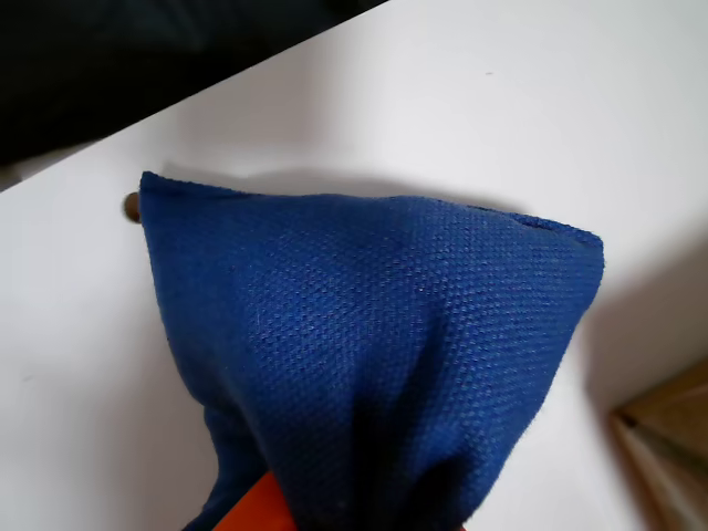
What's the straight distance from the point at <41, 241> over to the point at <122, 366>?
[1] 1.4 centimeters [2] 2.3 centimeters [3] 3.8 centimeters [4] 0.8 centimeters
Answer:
[3] 3.8 centimeters
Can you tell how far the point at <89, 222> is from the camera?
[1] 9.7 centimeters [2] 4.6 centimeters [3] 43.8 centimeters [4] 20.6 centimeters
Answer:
[1] 9.7 centimeters
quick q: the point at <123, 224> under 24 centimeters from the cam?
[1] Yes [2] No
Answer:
[1] Yes
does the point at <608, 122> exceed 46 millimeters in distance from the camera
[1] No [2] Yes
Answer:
[2] Yes
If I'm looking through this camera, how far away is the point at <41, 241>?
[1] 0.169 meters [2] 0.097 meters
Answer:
[2] 0.097 meters
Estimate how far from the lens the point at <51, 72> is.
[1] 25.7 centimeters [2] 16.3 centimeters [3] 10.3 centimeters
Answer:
[2] 16.3 centimeters
